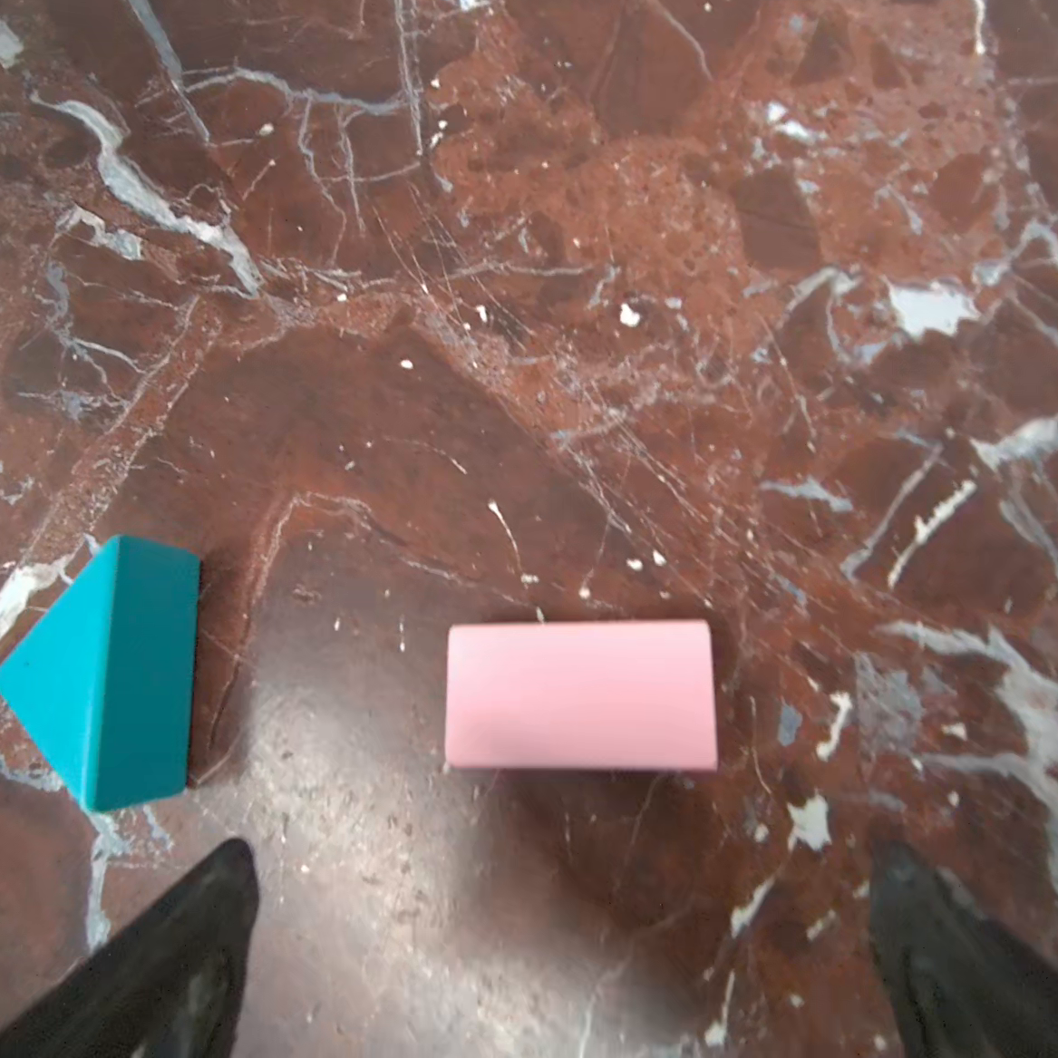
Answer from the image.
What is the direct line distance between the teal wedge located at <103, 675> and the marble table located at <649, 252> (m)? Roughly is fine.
Best guess: 0.17 meters.
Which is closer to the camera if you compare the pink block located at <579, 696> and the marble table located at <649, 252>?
Going with the pink block.
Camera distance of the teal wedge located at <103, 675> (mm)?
139 millimeters.
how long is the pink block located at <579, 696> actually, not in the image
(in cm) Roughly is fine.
That's around 6 centimeters.
